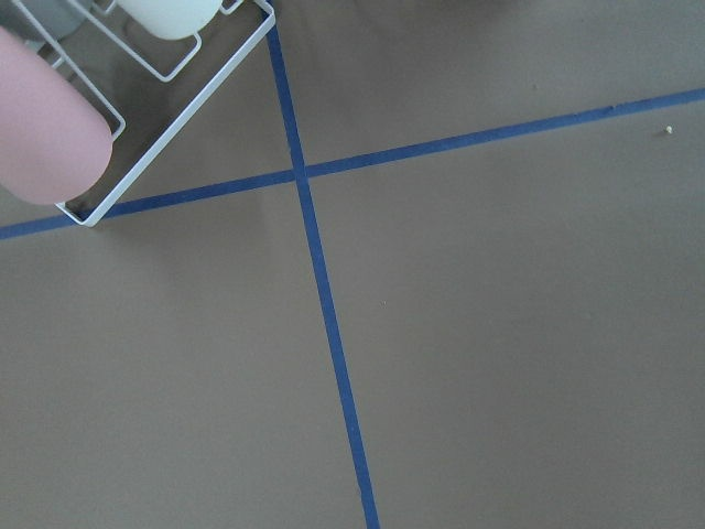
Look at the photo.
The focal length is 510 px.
Q: Along the viewing direction, how far away is point (55, 144)? Tell me briefly.
A: Estimated at 314 mm.
Q: Compute the norm of the vector from point (93, 413) to point (208, 396). Tell me briefly.
A: Around 91 mm.
Q: What's the range from the camera to point (521, 197)? Answer in a sentence.
A: I'd say 424 mm.
